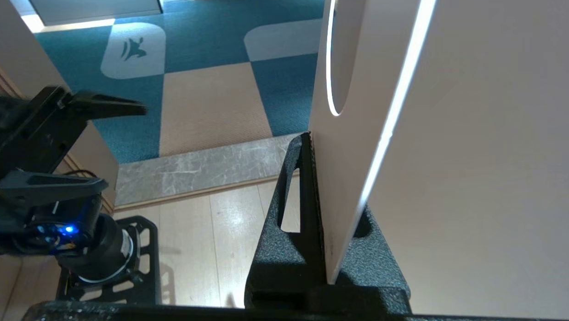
**Question:** Distance of the point at (523, 117) from the lens?
(a) 73.1 cm (b) 7.0 cm (c) 15.3 cm (d) 33.5 cm
**Answer:** (d)

**Question:** I want the one farther from the camera, the point at (227, 106) or the point at (518, 235).
(a) the point at (518, 235) (b) the point at (227, 106)
**Answer:** (b)

**Question:** Let me know the depth of the point at (421, 202).
(a) 57.4 cm (b) 13.5 cm (c) 27.8 cm
**Answer:** (a)

